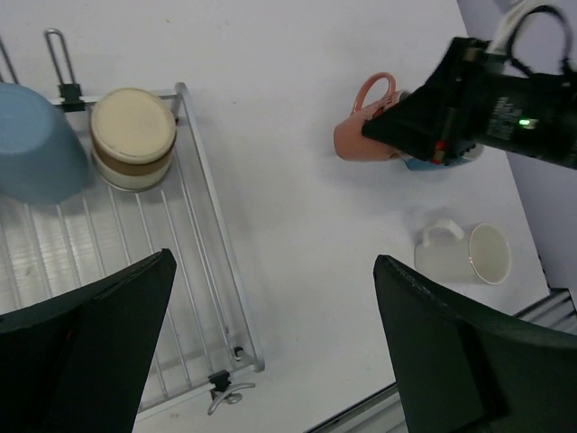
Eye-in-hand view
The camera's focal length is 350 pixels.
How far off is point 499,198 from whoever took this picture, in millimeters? 671 millimeters
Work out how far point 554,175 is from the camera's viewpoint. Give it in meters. 0.681 meters
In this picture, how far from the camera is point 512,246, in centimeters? 66.3 centimeters
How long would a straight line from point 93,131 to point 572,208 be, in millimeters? 801 millimeters
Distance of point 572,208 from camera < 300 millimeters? no
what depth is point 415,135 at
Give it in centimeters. 32.2 centimeters
